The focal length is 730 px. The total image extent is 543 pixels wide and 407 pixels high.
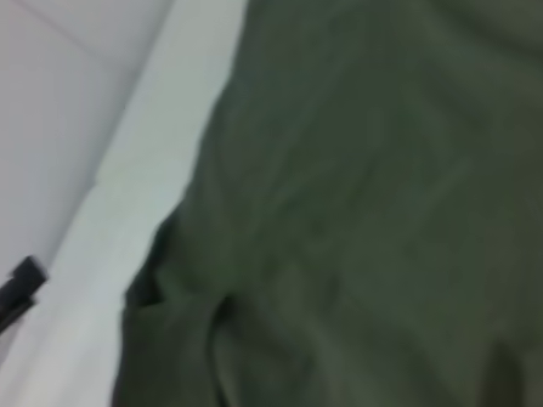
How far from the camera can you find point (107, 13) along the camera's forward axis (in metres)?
1.076

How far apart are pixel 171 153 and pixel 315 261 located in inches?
14.75

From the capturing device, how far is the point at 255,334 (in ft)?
1.421

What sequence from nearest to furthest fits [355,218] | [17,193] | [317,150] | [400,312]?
[400,312] → [355,218] → [317,150] → [17,193]

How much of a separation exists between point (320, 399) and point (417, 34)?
0.242 m

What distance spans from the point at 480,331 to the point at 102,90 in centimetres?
84.3

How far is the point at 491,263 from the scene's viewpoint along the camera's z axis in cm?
32.1

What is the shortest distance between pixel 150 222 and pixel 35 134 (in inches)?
13.73

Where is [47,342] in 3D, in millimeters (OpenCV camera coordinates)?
(-238, 148, 780)

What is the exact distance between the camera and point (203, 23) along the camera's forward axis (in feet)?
3.044

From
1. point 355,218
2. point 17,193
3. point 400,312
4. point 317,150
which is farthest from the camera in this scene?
point 17,193

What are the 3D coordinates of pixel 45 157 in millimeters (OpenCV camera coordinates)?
(-303, -62, 983)

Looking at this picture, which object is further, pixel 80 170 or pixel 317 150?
pixel 80 170

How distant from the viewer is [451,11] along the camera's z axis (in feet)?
1.492

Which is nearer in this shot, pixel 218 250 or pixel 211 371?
pixel 211 371

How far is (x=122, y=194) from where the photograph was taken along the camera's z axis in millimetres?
840

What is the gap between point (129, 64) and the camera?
1085mm

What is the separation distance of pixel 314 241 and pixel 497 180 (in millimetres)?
131

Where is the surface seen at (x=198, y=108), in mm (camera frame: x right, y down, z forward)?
(-77, -100, 775)

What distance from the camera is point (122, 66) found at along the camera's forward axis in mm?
1077

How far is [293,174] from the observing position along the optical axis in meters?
0.512

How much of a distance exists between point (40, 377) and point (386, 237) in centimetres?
48.3
